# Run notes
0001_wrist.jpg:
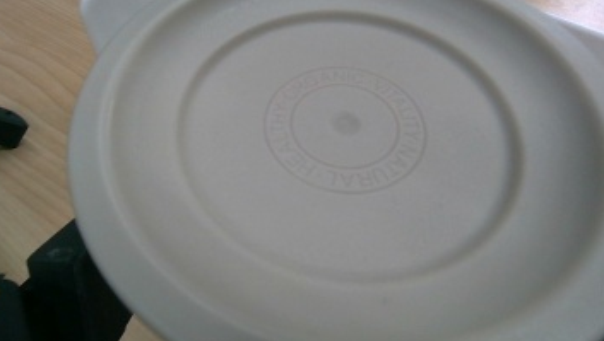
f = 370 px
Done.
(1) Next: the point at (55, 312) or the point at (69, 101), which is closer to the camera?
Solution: the point at (55, 312)
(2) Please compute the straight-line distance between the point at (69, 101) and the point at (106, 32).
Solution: 0.10 meters
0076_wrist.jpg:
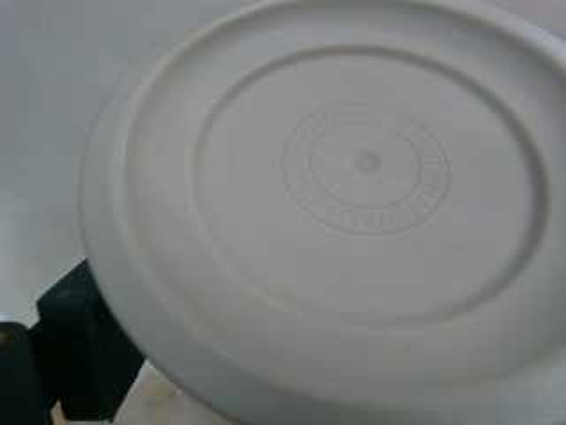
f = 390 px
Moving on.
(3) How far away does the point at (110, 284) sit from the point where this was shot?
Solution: 0.06 meters
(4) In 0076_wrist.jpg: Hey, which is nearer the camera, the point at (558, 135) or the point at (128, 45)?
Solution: the point at (558, 135)
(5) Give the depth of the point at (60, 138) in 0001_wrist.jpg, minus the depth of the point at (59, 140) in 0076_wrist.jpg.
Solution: 0.11 meters
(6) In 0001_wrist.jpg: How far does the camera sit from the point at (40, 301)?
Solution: 0.06 meters
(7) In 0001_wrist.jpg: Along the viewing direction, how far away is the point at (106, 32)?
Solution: 0.17 meters
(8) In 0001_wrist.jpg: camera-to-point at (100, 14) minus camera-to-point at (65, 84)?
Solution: -0.09 meters
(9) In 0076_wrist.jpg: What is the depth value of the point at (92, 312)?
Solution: 0.06 meters
